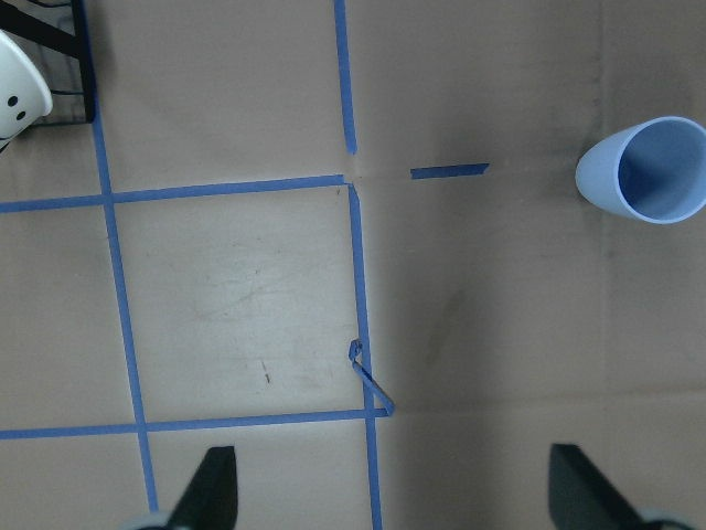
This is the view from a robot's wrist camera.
1. distance camera the surface at [216, 366]
Give it in centimetres.
52 cm
2. distance camera the surface at [645, 19]
Give it in centimetres.
46 cm
3. distance camera the surface at [491, 457]
Give it in centimetres.
53 cm
4. distance camera the surface at [138, 496]
Give it in centimetres.
55 cm
5. distance camera the surface at [161, 332]
Give it in centimetres.
52 cm
6. distance camera the surface at [633, 173]
Give it in centimetres.
47 cm
7. What's the as-the-crow-flies distance from the surface at [138, 496] to the surface at [285, 394] (centimetres)?
20 cm
8. At what distance from the camera does the surface at [285, 394] appear (centimetres)?
52 cm
